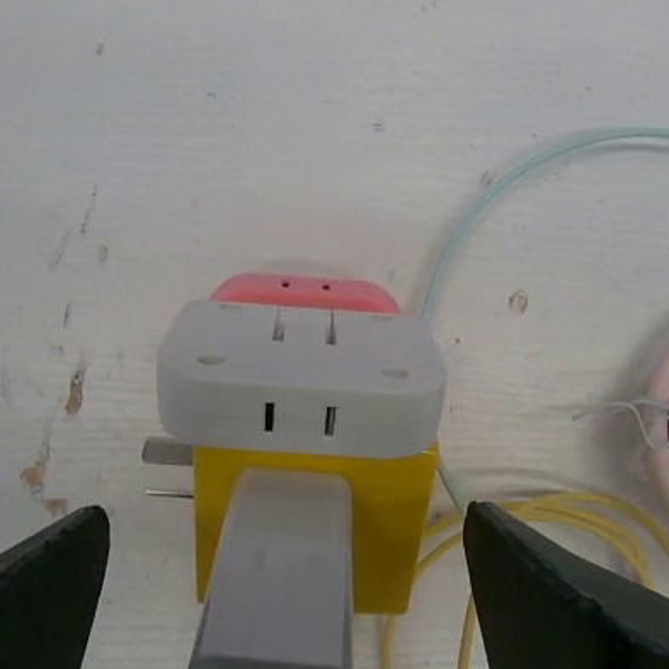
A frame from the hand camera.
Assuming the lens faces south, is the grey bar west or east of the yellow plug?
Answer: East
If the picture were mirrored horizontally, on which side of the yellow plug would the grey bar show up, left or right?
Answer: Right
